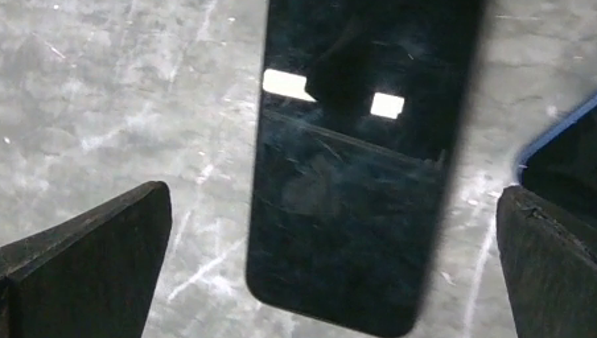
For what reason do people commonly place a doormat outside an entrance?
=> A doormat allows people to wipe dirt and moisture from their shoes before entering.
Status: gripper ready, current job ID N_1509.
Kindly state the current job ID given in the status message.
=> N_1509
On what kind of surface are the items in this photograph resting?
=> A grey, scuffed surface with pale streaks
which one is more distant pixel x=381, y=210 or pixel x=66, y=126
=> pixel x=66, y=126
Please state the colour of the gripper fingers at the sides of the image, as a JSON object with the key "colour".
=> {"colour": "black"}
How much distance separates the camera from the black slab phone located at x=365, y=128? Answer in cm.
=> 19.9
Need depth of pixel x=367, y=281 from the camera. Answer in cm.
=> 22.1
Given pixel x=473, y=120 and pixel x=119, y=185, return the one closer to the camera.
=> pixel x=473, y=120
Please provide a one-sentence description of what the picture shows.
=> A dark, glossy, phone-like slab lies between two gripper fingers, with part of another dark, blue-edged object visible at the right.
